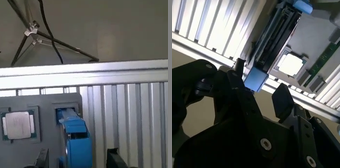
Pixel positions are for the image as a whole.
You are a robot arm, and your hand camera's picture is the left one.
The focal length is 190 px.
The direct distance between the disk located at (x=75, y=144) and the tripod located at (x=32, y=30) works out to 709 millimetres.
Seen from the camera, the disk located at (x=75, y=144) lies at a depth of 155 millimetres.
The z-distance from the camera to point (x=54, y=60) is 1122 millimetres.
